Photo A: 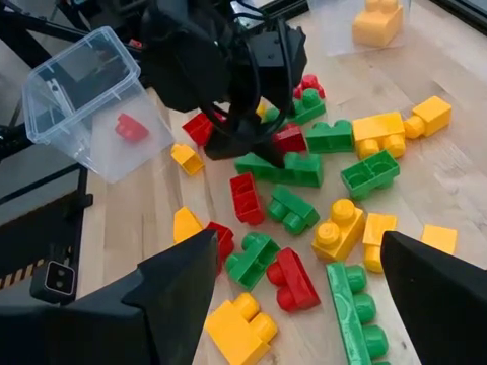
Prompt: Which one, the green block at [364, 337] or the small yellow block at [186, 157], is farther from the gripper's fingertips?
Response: The small yellow block

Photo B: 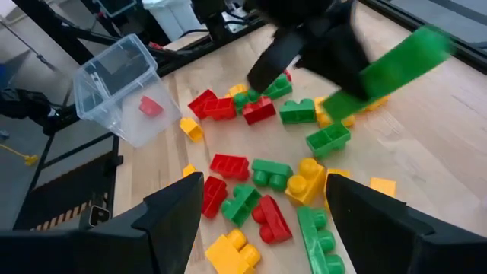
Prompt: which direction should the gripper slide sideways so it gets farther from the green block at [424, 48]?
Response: Left

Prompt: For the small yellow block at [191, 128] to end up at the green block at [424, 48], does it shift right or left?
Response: Right

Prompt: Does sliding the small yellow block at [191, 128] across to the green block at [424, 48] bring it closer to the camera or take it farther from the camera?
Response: Closer

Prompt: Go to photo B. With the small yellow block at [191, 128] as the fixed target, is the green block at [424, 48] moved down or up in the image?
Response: Down

